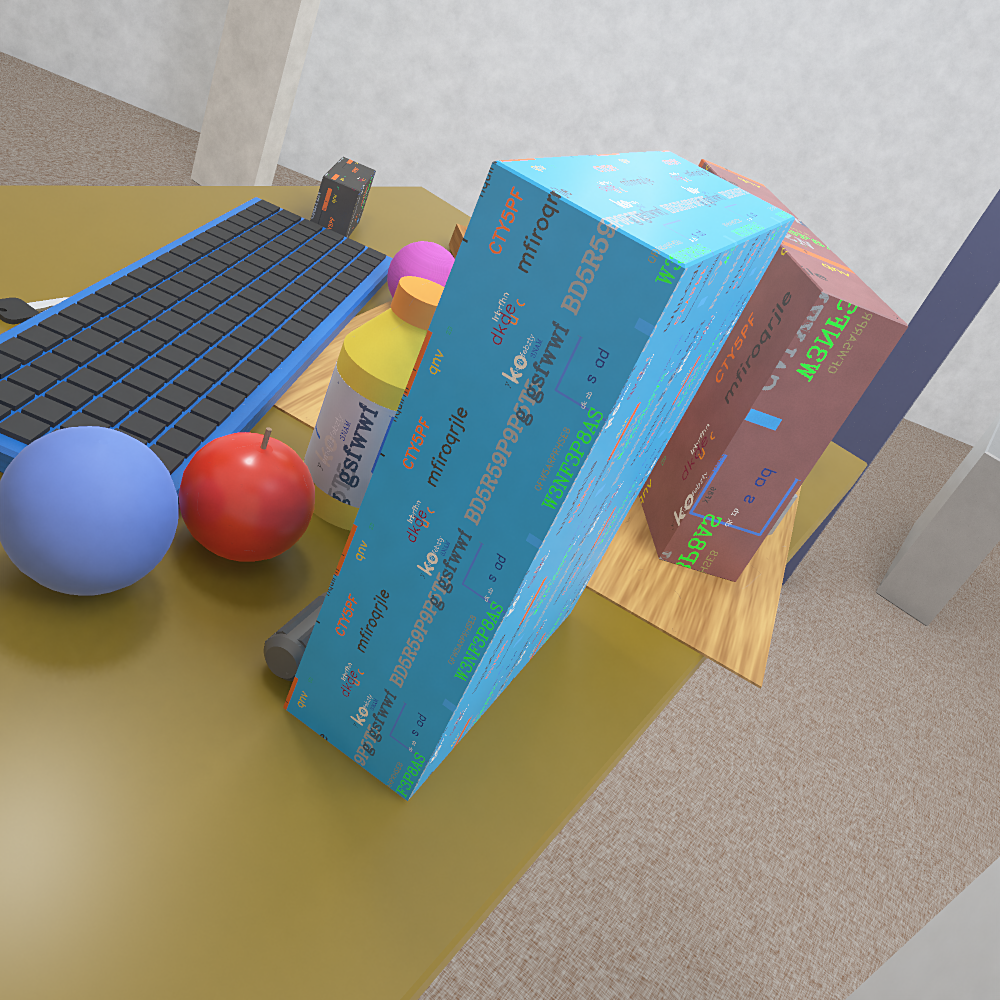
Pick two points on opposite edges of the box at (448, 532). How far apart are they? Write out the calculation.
Physical size ≈ 27.0 cm
Edge pixels: (330, 741), (666, 151)
Size in pixels = √((666 − 330)² + (741 − 151)²) = 679 px
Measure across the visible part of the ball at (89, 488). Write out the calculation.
Physical size ≈ 6.4 cm
Edge pixels: (89, 426), (89, 594)
Size in pixels = 594 − 426 = 168 px
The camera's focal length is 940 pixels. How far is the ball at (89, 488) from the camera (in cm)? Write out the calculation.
Depth = focal length × physical size / size in pixels = 940 × 6.4 / 168 = 35.8 cm
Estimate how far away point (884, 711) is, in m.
1.904
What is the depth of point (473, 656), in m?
0.321
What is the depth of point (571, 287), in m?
0.262
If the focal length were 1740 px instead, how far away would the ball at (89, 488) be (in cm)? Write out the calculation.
Depth = focal length × physical size / size in pixels = 1740 × 6.4 / 168 = 66.3 cm
